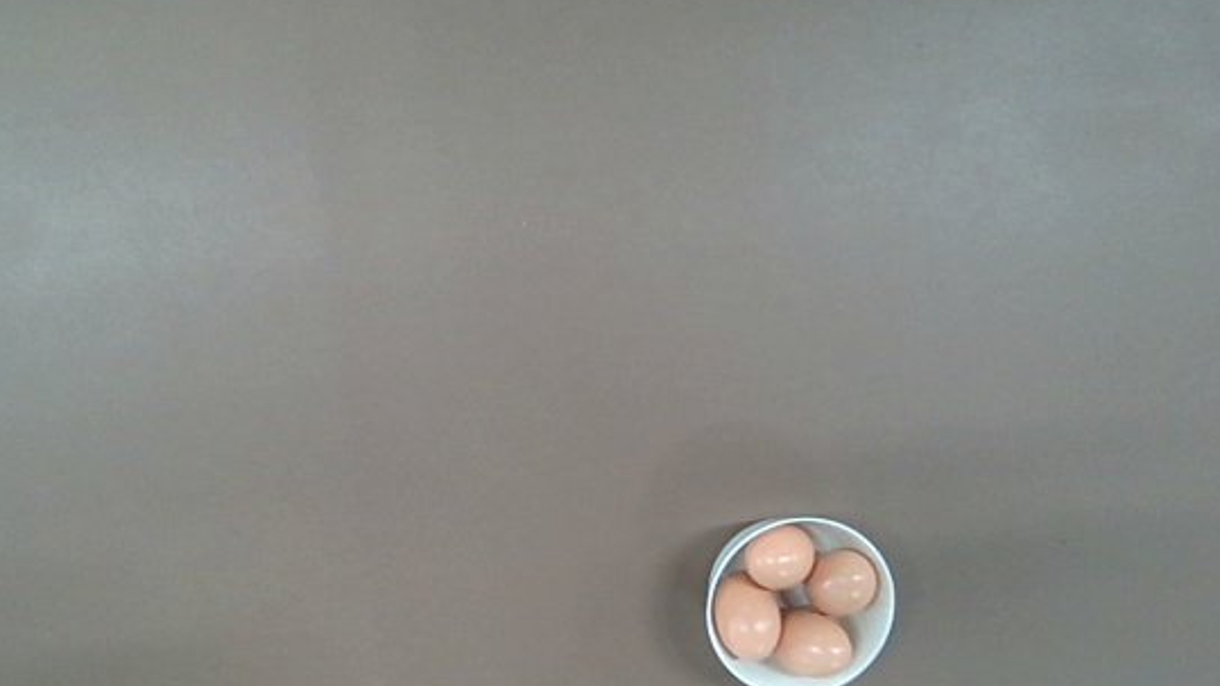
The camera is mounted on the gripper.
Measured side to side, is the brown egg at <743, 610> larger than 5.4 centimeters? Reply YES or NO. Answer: NO
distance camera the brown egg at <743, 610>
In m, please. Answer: roughly 0.546 meters
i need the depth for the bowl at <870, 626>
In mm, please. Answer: roughly 552 millimeters
